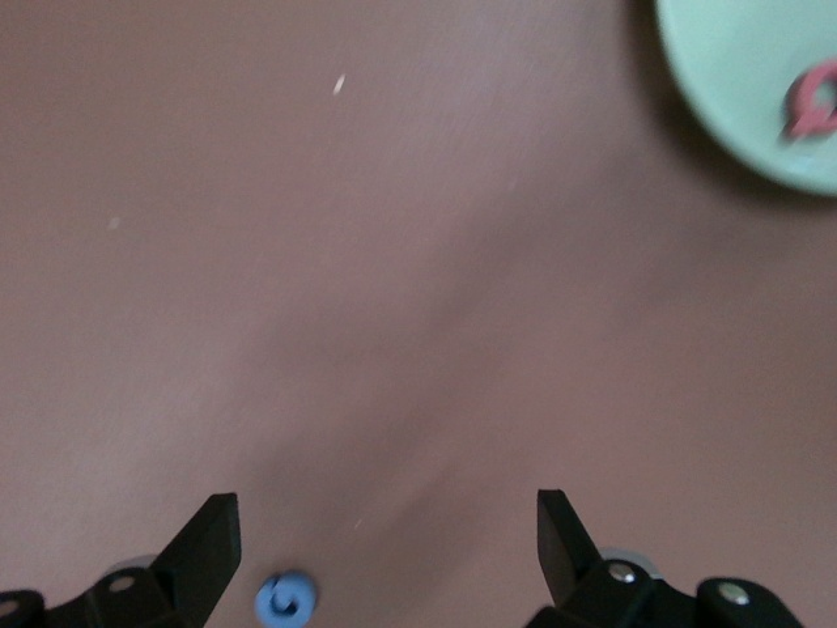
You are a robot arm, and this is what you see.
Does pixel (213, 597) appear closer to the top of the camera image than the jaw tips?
no
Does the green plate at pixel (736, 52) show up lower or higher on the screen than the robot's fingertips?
higher
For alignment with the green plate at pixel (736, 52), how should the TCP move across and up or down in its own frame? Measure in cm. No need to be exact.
16 cm to the right, 18 cm up
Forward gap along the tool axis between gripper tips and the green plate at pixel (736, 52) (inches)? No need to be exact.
4 in
